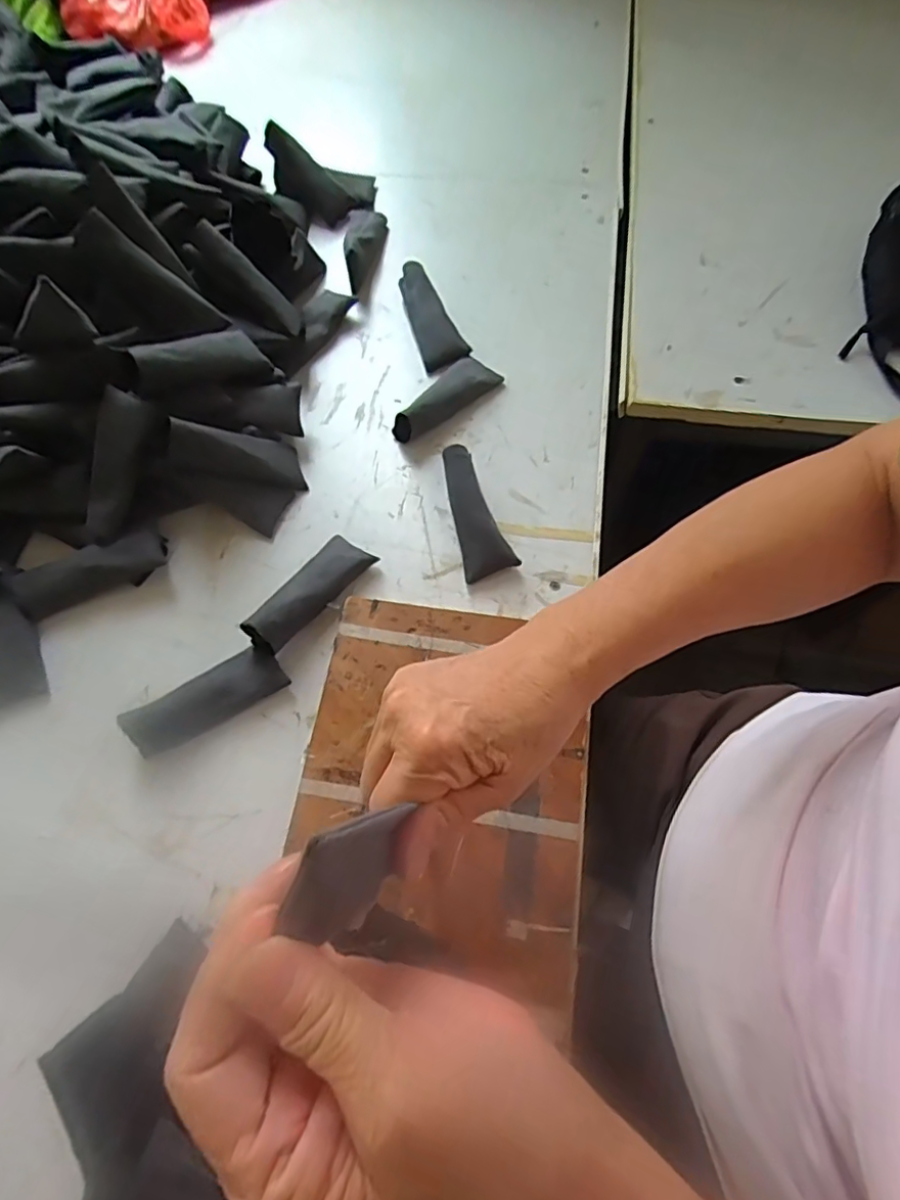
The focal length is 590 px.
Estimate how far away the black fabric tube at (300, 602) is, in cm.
42.3
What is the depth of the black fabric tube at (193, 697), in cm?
39.6
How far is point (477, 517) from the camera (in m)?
0.432
